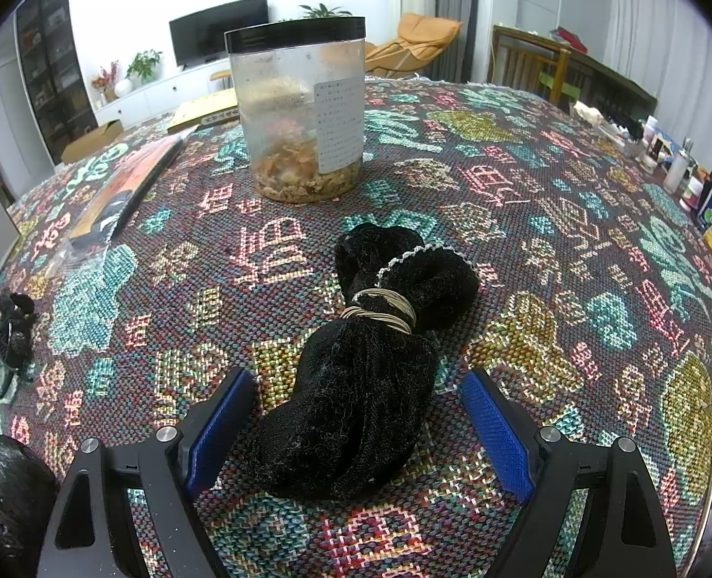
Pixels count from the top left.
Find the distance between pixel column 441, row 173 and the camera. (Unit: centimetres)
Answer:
about 21.7 cm
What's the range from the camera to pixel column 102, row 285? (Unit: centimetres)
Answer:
about 15.2 cm
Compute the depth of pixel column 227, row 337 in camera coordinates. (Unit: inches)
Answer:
about 5.2 in
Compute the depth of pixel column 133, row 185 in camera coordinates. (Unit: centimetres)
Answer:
about 20.6 cm
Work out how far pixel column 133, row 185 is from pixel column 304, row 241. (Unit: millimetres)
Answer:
about 188 mm
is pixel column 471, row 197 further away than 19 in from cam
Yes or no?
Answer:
no
